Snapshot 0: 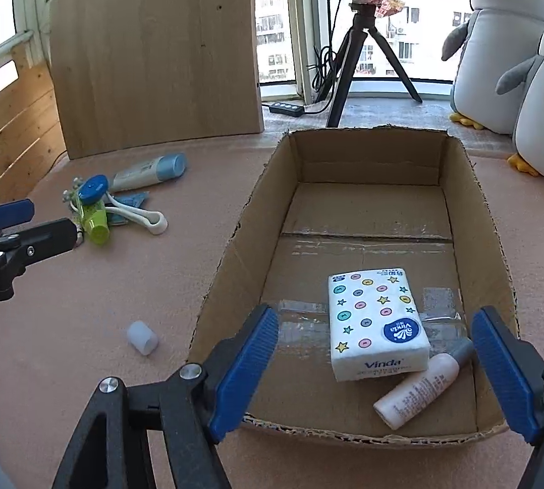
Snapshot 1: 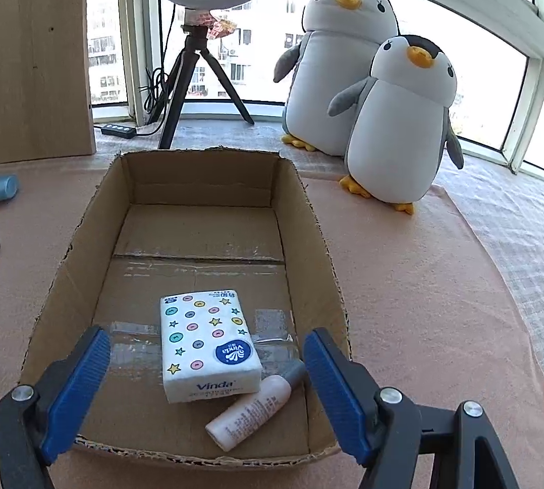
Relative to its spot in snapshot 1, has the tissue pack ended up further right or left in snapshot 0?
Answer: right
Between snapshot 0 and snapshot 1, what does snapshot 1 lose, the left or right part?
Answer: left
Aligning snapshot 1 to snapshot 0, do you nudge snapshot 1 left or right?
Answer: right
